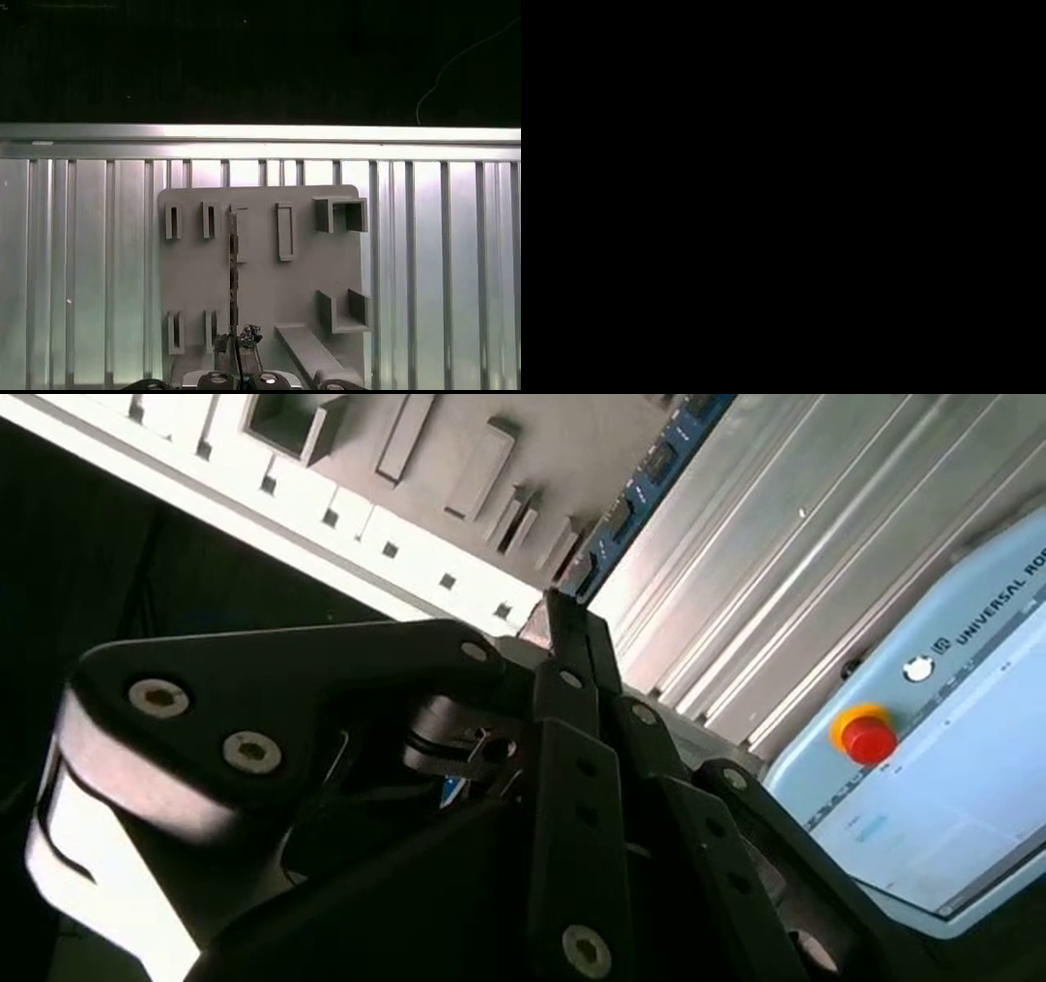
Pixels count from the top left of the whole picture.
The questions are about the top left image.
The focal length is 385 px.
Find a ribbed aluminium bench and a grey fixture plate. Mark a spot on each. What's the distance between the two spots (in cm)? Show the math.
Ribbed aluminium bench: pixel (96, 273), depth ~ 39.2 cm
Grey fixture plate: pixel (298, 291), depth ~ 39.2 cm
Gap across the image ~ 20.7 cm
Depth gap = 39.2 - 39.2 = 0.0 cm
Total distance = sqrt(gap across the image**2 + depth gap**2) = sqrt(20.7**2 + 0.0**2) = 20.7 cm
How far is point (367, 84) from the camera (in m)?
1.27
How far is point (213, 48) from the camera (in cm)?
125.4
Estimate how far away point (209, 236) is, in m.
0.37
